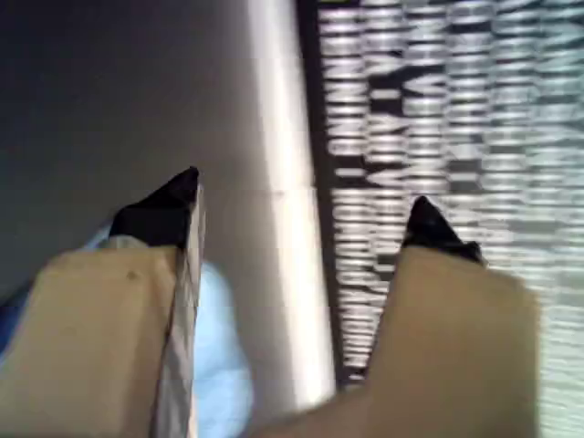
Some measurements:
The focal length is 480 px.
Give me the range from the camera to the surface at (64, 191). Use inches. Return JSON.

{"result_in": 10.0}

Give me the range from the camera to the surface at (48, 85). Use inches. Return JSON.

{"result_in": 9.5}

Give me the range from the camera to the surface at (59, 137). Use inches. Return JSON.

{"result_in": 9.8}

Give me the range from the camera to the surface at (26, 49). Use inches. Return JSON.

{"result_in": 9.2}

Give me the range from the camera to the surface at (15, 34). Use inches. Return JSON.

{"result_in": 9.1}

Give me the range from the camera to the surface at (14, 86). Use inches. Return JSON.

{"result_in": 9.2}

